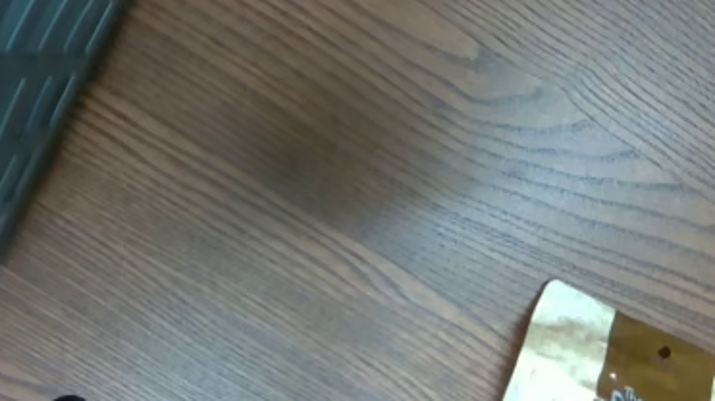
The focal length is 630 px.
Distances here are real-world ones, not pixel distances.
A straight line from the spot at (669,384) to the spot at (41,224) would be thirty-five centimetres long.
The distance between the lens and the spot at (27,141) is thirty centimetres.
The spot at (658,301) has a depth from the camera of thirty-four centimetres.
